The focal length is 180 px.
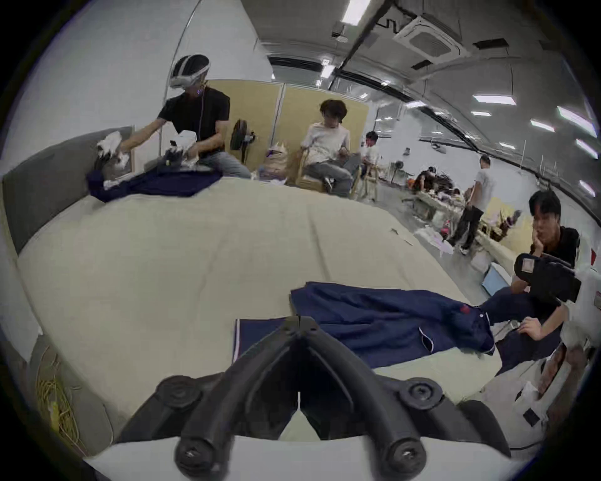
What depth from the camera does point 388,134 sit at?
20.069ft

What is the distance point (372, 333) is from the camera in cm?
28.9

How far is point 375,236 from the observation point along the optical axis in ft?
2.360

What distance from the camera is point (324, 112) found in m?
1.362

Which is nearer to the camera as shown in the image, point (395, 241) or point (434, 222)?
point (395, 241)

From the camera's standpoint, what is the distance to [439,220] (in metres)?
2.965

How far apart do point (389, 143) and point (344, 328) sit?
8318 mm

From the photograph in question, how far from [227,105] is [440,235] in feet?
5.833

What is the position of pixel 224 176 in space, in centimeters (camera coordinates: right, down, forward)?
(-49.6, -42.0, 104.3)

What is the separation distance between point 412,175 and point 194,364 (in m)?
9.084

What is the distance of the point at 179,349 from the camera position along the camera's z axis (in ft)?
0.672

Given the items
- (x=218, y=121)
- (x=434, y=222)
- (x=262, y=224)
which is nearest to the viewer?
(x=262, y=224)

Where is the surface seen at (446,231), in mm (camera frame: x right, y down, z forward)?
(972, -63, 927)

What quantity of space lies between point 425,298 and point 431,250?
2.420 ft

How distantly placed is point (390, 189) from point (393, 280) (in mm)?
6260

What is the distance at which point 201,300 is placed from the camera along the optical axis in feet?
0.972

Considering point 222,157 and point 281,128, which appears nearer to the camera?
point 222,157

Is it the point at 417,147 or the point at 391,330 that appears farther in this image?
the point at 417,147

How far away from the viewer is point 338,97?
149.6 cm

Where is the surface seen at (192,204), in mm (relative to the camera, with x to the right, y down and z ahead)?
(-433, -145, 618)

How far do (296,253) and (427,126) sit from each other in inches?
369.54

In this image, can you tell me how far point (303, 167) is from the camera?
5.133 feet

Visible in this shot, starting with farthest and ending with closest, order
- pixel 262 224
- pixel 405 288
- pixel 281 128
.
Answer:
pixel 281 128 → pixel 262 224 → pixel 405 288
